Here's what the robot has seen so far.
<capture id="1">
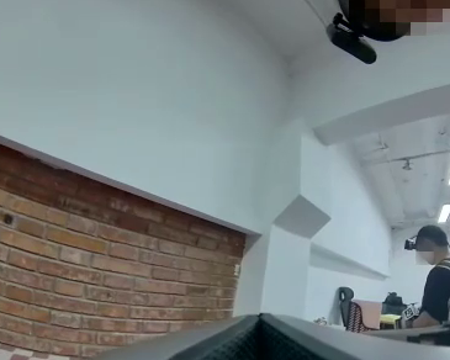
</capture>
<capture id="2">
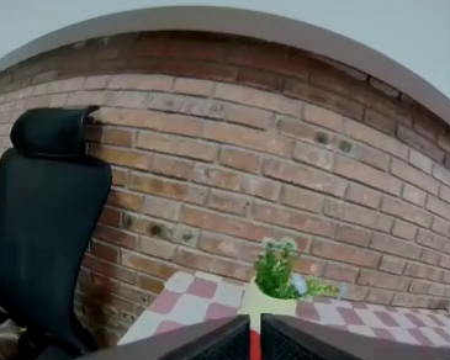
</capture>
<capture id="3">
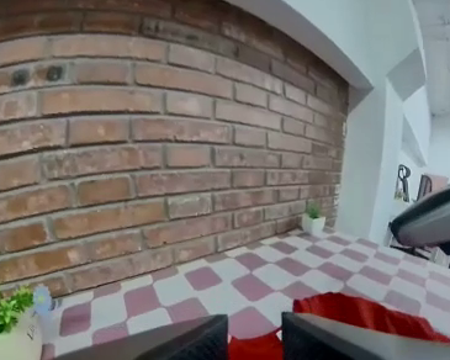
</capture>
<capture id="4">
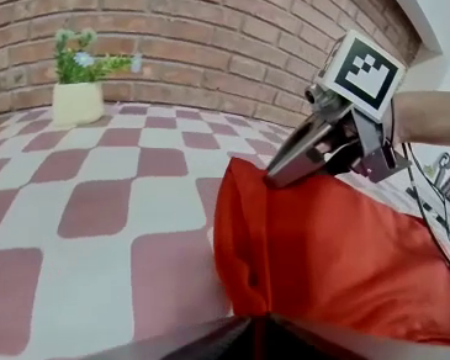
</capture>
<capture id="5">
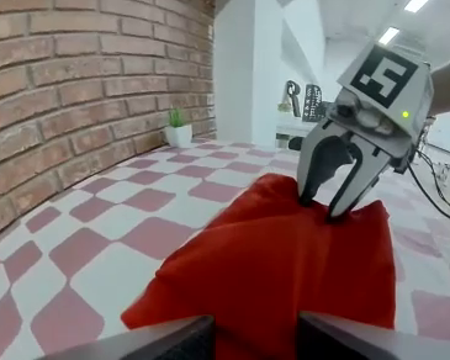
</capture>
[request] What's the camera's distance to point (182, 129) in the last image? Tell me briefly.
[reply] Estimated at 630 millimetres.
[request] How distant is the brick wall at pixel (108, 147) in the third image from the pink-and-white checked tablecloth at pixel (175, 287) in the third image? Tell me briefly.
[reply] ~314 millimetres
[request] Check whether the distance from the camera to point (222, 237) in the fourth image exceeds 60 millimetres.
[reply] yes
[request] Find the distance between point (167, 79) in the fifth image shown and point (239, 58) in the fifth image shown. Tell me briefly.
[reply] Approximately 348 millimetres.
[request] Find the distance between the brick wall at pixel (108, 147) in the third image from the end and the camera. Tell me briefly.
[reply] About 356 millimetres from the camera.
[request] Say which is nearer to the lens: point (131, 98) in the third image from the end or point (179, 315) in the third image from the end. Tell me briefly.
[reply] Point (179, 315) in the third image from the end is the nearer one.
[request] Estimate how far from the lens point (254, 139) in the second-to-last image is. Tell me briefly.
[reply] Roughly 436 millimetres from the viewpoint.
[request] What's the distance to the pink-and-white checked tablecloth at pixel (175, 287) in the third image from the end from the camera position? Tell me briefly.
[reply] The depth is 349 millimetres.
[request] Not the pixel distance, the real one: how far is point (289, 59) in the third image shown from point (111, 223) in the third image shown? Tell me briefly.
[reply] Looks like 700 millimetres.
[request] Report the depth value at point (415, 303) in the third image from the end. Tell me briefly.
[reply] 206 millimetres from the camera.
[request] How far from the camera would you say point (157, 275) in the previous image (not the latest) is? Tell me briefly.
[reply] It's about 120 millimetres away.
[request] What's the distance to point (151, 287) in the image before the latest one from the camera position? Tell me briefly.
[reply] The camera is 111 millimetres from point (151, 287) in the image before the latest one.
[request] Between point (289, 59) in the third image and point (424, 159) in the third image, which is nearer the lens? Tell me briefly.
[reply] point (289, 59) in the third image
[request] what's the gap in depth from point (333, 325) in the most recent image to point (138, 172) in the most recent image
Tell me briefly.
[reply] Roughly 389 millimetres farther from the camera.
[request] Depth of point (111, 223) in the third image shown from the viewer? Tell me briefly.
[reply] I'd estimate 361 millimetres.
